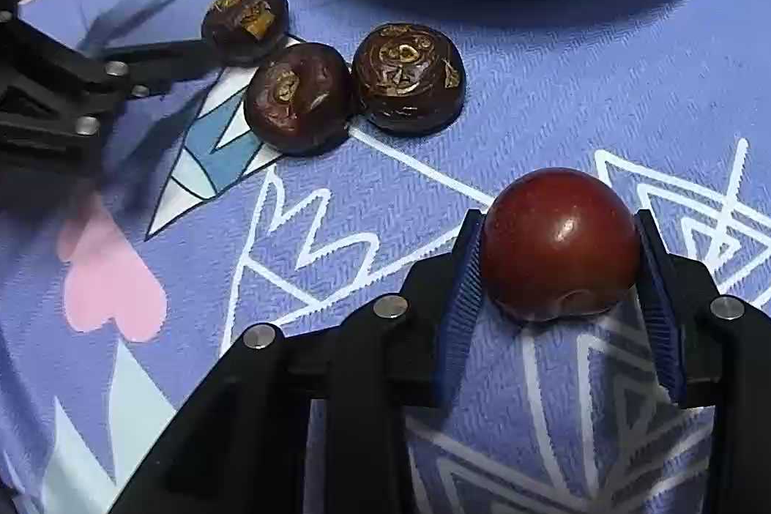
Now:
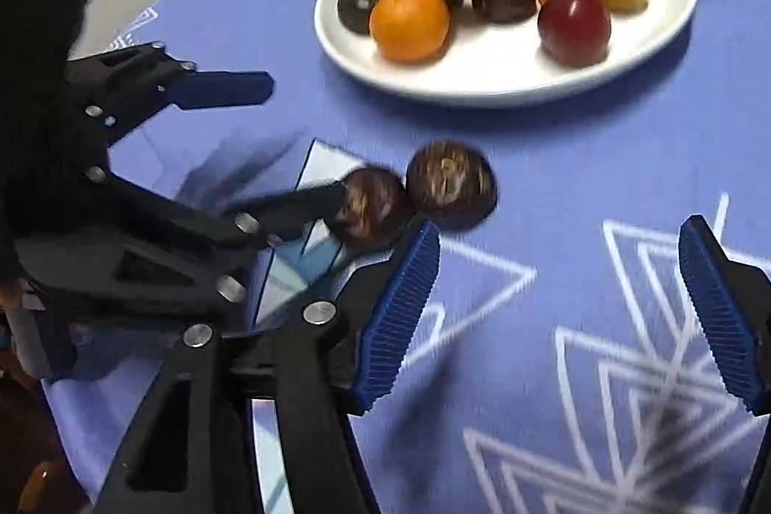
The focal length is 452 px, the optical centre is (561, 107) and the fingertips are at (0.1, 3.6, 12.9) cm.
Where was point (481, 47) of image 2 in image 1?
out of view
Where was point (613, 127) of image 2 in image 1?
[612, 41]
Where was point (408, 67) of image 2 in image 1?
out of view
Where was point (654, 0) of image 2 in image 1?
out of view
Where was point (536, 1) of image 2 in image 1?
out of view
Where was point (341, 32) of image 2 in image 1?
out of view
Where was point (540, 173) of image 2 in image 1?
[522, 80]
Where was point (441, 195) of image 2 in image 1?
[392, 86]
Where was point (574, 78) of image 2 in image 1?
out of view
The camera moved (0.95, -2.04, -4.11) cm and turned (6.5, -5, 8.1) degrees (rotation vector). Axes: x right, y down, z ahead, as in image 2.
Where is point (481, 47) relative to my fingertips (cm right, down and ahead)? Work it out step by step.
In image 1: out of view, so can't triangulate
Estimated depth ≈ 26.6 cm
Right of the camera = (x - centre x) · depth / focal length = (481 - 561) · 26.6 / 452 = -4.7 cm
Down from the camera = (y - centre y) · depth / focal length = (47 - 107) · 26.6 / 452 = -3.5 cm
From the fingertips = (right, down, depth) - fingertips = (-4.7, -3.5, 26.6) - (0.1, 3.6, 12.9) = (-4.8, -7.1, 13.7) cm
If I closed now, would that point be between the fingertips? no
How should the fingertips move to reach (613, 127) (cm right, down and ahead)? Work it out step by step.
In image 1: (612, 41)
Lens distortion: small
With the camera's turn undone = (612, 41) rotated by (-6.5, 5, -8.1) degrees = (645, 83)
Parallax in y = 83 - 127 = -44 px
Pixels from centre = 83 - 107 = -24 px
Depth = (focal length · move down - pixels from centre · move ahead) / parallax = (452 · (-2.04) - (-24) · (-4.11)) / (-44) = (-922.08 - 98.64) / (-44) = -1020.72 / (-44) = 23.2 cm
Right of the camera = (x - centre x) · depth / focal length = (613 - 561) · 23.2 / 452 = 2.7 cm
Down from the camera = (y - centre y) · depth / focal length = (127 - 107) · 23.2 / 452 = 1.0 cm
From the fingertips = (right, down, depth) - fingertips = (2.7, 1.0, 23.2) - (0.1, 3.6, 12.9) = (2.6, -2.6, 10.3) cm
If I closed now, would that point be between the fingertips? no
